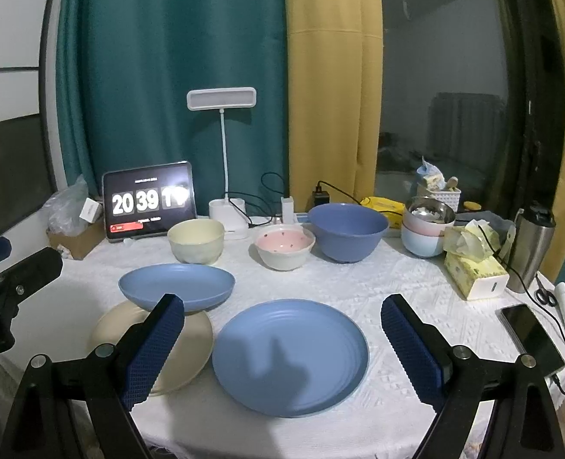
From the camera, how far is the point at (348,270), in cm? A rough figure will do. 50 cm
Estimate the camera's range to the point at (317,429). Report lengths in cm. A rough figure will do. 22 cm
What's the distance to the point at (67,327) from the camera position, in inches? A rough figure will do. 12 in
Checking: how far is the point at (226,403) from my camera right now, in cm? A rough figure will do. 25 cm
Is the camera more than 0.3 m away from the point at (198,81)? Yep
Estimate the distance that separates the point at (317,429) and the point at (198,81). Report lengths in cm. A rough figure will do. 72 cm
